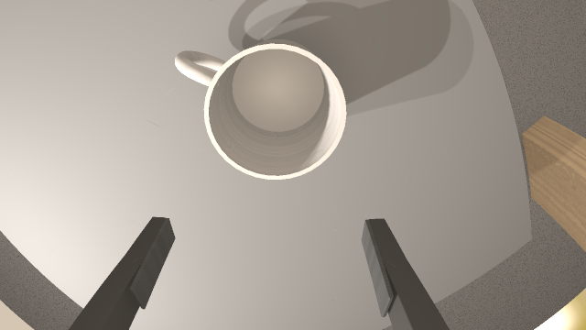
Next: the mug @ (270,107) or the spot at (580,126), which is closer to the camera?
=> The mug @ (270,107).
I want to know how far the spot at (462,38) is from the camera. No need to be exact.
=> 0.22 m.
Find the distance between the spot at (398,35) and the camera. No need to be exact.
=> 0.22 m.
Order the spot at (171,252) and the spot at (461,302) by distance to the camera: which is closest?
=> The spot at (171,252).
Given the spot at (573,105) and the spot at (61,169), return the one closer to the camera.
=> The spot at (61,169).
